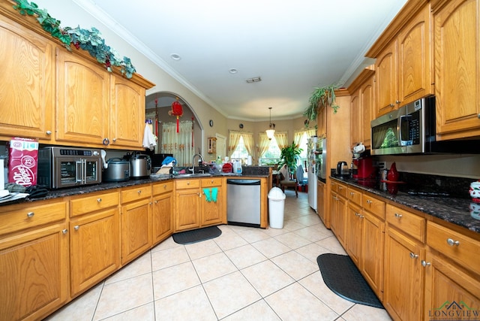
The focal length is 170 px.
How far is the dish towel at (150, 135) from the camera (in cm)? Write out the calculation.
Edges: (150, 124), (148, 148)
Real size ≈ 32.9 cm
Apparent size = √((150 − 148)² + (148 − 124)²) = 24 px
Depth = focal length × real size / apparent size = 170 × 32.9 / 24 = 233.0 cm
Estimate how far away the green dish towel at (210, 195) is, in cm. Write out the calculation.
Edges: (202, 189), (218, 189)
Real size ≈ 26.3 cm
Apparent size = 218 − 202 = 16 px
Depth = focal length × real size / apparent size = 170 × 26.3 / 16 = 279.4 cm
